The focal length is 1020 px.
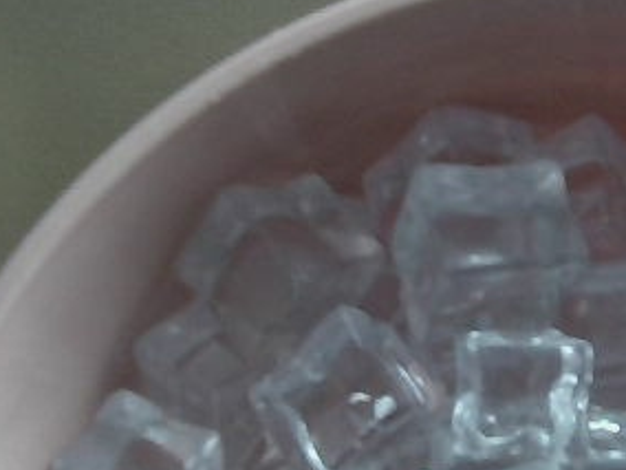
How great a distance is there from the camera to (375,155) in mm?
175

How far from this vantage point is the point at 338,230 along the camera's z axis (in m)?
0.172

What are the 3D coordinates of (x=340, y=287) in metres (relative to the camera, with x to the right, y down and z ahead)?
(0.005, 0.009, 0.170)

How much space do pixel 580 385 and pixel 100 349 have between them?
0.255 ft

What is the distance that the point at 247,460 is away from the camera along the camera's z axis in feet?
0.574

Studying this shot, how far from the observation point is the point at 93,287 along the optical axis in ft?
0.495

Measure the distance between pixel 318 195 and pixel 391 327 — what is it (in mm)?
25

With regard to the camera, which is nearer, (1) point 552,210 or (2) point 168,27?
(1) point 552,210

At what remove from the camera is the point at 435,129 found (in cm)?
17.3

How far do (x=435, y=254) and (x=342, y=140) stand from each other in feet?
0.080

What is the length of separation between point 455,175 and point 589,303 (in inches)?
1.24

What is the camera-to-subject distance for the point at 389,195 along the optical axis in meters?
0.174

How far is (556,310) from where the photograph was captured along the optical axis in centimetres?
16.4

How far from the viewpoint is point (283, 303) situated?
171mm

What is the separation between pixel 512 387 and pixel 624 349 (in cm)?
2.3

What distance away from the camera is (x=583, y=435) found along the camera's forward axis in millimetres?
159

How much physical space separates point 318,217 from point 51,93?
0.089 metres

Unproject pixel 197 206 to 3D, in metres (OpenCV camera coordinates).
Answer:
(-0.018, -0.004, 0.161)

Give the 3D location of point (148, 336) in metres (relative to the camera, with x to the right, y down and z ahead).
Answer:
(-0.028, 0.017, 0.175)

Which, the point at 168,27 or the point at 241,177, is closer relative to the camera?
the point at 241,177
